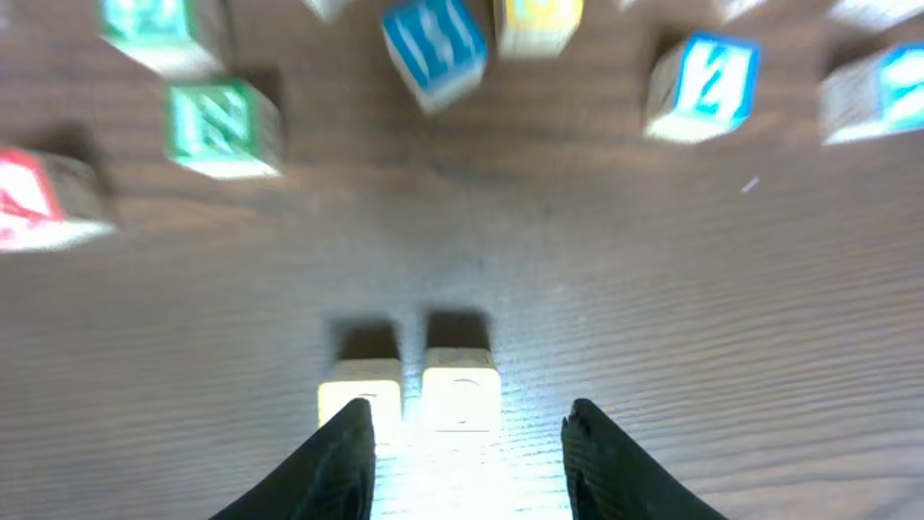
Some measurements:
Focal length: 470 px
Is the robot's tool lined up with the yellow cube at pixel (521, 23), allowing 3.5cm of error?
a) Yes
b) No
b)
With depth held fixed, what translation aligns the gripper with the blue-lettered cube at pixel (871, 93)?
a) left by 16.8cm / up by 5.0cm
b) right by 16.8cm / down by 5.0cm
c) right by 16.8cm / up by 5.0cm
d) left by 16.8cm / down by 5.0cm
c)
